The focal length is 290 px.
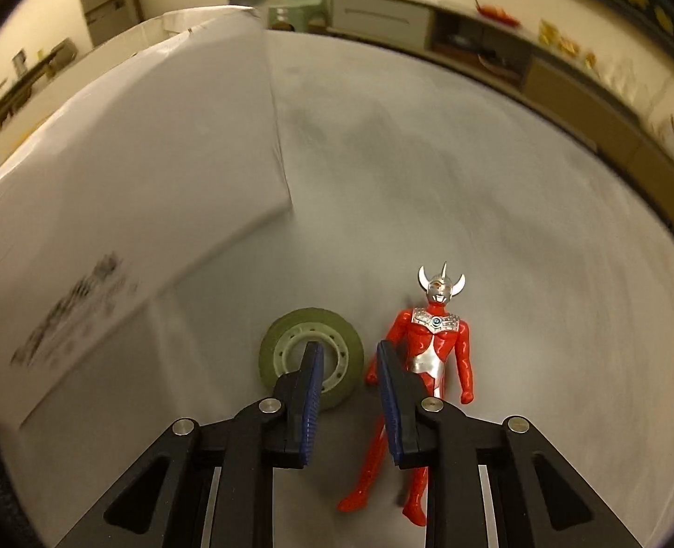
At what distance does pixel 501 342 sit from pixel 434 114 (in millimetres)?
204

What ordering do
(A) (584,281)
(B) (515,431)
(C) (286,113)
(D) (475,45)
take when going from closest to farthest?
(B) (515,431) < (A) (584,281) < (C) (286,113) < (D) (475,45)

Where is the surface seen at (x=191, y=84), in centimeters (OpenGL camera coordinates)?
(-5.1, 6.6, -7.5)

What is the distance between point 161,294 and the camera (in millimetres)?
138

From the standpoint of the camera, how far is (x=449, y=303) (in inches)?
5.46

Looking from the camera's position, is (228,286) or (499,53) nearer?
(228,286)

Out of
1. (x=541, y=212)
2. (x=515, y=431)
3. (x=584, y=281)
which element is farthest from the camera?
(x=541, y=212)

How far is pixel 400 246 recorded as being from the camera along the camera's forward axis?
0.506ft

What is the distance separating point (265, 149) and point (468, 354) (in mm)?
133

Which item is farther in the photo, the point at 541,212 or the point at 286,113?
the point at 286,113

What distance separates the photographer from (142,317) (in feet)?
0.440

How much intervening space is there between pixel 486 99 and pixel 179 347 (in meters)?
0.362

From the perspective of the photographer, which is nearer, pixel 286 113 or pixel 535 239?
pixel 535 239

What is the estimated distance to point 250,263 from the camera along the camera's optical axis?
15.0 centimetres

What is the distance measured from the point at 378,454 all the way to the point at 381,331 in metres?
0.057

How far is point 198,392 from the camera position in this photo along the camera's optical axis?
117 mm

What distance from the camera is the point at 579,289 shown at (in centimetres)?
14.0

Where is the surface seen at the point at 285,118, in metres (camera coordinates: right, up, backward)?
(-0.044, 0.131, -0.217)

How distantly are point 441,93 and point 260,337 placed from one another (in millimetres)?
290

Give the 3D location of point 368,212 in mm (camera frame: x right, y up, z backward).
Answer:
(18, 36, -166)

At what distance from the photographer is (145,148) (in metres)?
0.080

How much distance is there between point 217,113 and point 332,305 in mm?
100

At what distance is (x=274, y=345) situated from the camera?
0.124 metres
